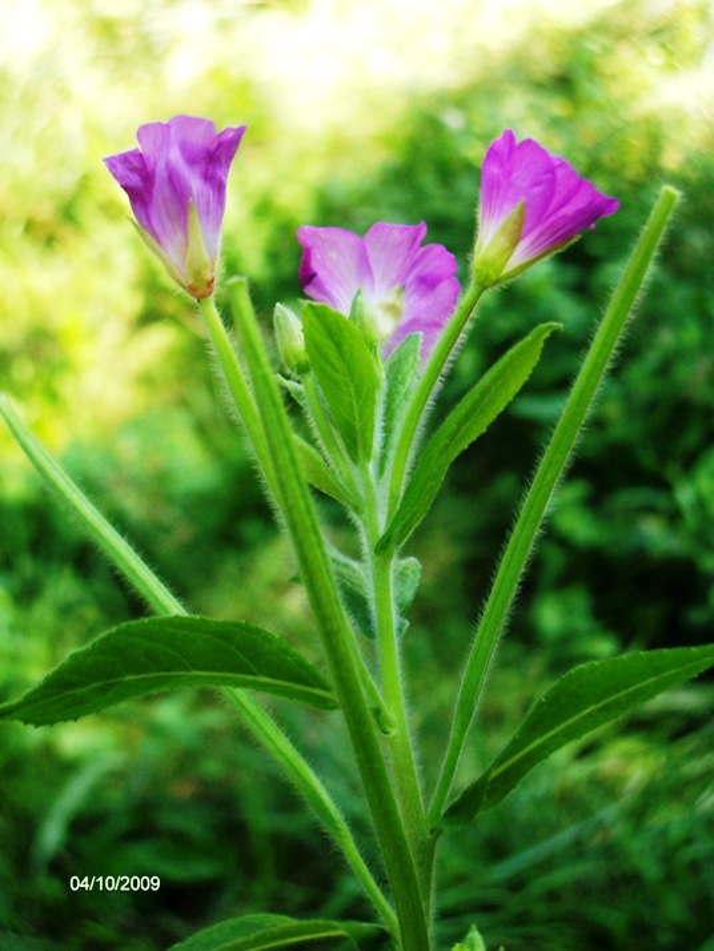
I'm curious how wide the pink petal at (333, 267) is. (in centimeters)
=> 0.9 cm
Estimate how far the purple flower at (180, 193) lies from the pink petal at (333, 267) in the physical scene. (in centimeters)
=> 2.3 cm
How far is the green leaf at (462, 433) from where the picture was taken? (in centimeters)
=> 17.4 cm
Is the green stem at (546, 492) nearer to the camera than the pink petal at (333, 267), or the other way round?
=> The green stem
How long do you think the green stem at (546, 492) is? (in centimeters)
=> 7.3 cm
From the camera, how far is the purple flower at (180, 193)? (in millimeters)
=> 180 mm
